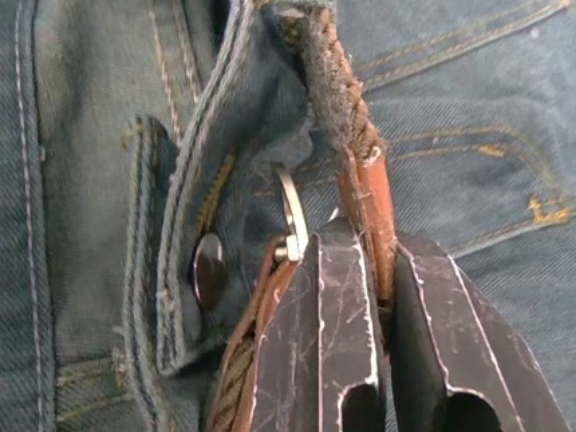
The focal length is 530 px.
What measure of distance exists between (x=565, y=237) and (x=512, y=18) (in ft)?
0.317

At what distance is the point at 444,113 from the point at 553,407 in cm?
14.4

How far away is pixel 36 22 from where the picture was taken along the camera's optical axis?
0.146 m

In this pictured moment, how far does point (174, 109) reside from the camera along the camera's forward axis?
5.80 inches

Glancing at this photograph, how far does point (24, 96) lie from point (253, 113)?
72 mm

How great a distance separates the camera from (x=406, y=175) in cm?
17.8

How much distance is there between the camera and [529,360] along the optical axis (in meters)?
0.065

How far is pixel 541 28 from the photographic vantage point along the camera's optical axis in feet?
0.703

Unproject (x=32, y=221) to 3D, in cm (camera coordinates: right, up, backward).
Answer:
(-6.1, -0.1, -13.2)

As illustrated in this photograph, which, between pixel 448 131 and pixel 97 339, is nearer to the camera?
pixel 97 339

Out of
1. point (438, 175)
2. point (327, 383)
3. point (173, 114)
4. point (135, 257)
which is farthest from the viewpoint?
point (438, 175)

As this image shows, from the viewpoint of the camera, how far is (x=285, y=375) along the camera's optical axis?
6.4 centimetres

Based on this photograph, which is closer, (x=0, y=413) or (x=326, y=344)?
(x=326, y=344)

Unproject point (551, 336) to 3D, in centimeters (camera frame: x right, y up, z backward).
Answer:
(9.1, -4.2, -17.7)

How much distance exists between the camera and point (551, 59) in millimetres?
209

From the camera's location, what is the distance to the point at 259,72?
95mm

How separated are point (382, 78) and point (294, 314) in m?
0.137

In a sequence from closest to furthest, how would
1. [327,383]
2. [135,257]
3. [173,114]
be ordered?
1. [327,383]
2. [135,257]
3. [173,114]

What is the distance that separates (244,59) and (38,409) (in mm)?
88

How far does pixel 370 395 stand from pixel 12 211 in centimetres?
10.4

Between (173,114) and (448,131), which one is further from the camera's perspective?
(448,131)

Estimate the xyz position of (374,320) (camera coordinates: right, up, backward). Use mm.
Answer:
(11, -13, -69)

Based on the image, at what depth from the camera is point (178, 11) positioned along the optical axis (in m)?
0.157
